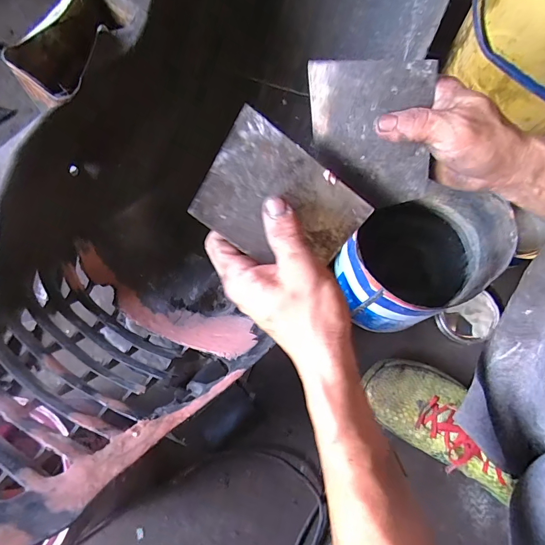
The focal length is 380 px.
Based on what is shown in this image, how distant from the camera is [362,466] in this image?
0.801 ft

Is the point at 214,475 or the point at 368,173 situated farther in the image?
the point at 214,475

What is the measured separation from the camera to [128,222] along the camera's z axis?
21.02 inches

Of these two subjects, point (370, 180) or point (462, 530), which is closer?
point (370, 180)

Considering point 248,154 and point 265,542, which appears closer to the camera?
point 248,154

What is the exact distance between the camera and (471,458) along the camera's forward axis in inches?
17.76

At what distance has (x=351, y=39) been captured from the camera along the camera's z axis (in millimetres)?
617

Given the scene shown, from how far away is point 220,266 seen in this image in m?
0.26

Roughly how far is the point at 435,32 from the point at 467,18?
45 millimetres

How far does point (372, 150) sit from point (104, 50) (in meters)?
0.33

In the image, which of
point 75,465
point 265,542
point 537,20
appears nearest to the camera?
point 75,465

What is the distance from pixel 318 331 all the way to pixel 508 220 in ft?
1.00

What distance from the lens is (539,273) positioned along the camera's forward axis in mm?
259

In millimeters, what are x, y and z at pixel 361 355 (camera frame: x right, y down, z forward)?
(136, 128, 591)

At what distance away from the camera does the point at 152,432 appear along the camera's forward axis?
0.977 feet

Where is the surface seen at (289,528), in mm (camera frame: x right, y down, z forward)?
(20, 334, 493)

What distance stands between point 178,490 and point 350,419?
36.3cm

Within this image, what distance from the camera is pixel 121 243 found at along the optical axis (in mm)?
524

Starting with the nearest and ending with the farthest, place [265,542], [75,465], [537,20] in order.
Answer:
[75,465] < [537,20] < [265,542]

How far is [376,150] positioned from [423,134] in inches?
1.46

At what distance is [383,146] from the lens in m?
0.30

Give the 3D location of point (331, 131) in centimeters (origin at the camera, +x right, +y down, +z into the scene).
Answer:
(4.5, -11.0, 29.4)

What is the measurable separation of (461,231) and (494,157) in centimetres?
23.9
